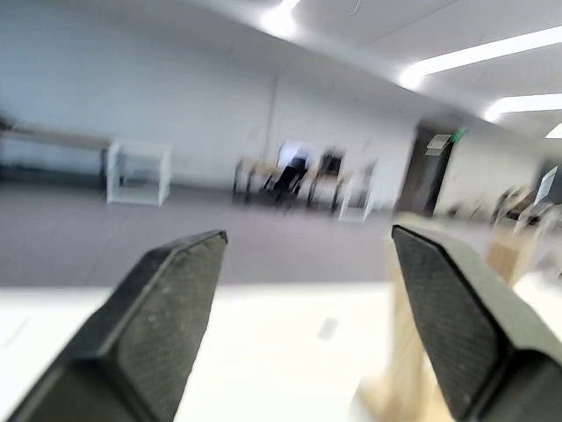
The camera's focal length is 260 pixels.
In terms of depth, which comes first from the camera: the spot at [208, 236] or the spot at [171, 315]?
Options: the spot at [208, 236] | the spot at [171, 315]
the spot at [171, 315]
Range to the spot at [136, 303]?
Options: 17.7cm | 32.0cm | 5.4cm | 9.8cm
5.4cm
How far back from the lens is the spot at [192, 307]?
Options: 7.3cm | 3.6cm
7.3cm
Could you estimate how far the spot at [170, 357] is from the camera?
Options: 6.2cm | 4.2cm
6.2cm
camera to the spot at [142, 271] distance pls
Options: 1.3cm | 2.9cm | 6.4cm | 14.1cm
6.4cm
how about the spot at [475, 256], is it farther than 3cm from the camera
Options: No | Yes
Yes
